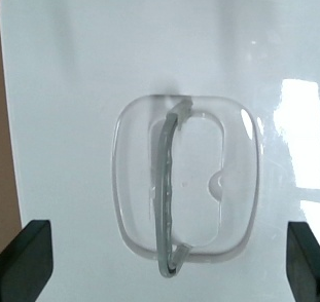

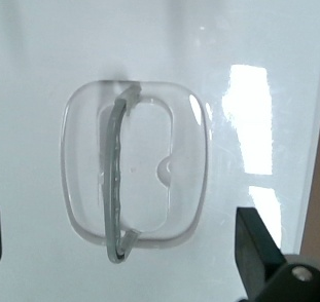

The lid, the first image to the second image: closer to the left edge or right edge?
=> left edge
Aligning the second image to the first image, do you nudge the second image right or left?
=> right
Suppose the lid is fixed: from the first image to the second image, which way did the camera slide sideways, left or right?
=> right
